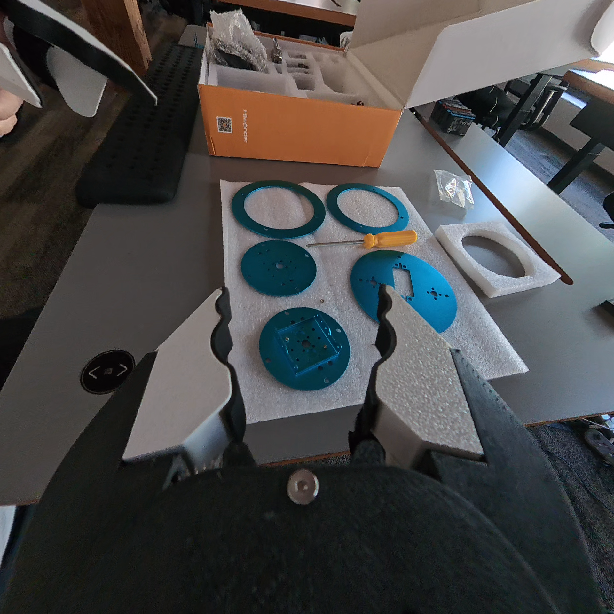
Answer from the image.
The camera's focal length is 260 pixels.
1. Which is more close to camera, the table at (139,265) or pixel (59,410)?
Pixel (59,410), it seems.
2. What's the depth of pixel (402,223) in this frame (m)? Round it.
That's 0.36 m.
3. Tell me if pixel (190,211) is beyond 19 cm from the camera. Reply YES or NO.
YES.
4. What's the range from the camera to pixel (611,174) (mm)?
The depth is 2506 mm.
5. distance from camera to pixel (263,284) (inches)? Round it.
It's 10 in away.
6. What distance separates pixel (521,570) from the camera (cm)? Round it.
It's roughly 4 cm from the lens.
